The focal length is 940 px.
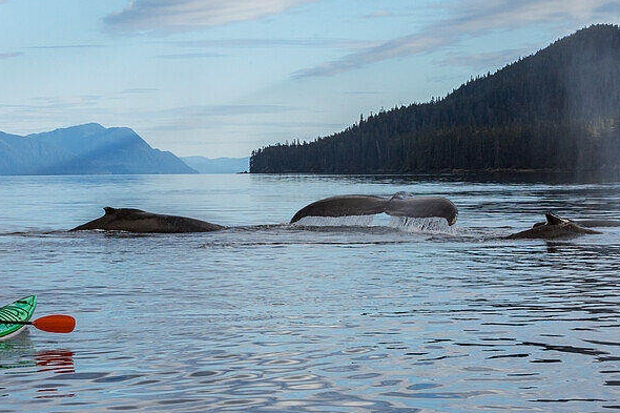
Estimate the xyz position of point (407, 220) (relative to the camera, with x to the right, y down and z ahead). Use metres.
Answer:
(5.14, 0.71, 50.37)

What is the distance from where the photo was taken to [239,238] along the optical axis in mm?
46659

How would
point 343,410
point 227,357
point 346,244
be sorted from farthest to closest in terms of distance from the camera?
point 346,244 → point 227,357 → point 343,410

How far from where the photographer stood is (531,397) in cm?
1378

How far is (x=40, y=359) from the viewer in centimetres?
1731

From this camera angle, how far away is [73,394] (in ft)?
47.1

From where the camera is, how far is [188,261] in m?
36.1

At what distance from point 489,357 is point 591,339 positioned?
2.91m

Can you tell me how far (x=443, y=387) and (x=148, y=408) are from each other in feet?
14.5

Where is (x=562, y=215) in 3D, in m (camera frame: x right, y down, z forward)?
(15.50, 0.56, 58.65)

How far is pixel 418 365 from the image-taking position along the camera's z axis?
53.0 feet

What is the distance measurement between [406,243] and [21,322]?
25084mm

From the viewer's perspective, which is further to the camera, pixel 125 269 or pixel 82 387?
pixel 125 269

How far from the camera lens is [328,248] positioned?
133 ft

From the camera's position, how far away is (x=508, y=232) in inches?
1847

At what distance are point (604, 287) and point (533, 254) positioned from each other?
379 inches

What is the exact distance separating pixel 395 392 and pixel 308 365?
2.57 metres

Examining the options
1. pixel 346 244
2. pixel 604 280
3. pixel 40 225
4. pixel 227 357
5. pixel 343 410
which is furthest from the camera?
pixel 40 225

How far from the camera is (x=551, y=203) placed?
76325mm

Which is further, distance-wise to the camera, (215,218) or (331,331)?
(215,218)

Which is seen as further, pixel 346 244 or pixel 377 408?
pixel 346 244

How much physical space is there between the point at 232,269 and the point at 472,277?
8.46 m

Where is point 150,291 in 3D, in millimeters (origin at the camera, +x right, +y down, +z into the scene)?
(-4536, 2420, 26914)
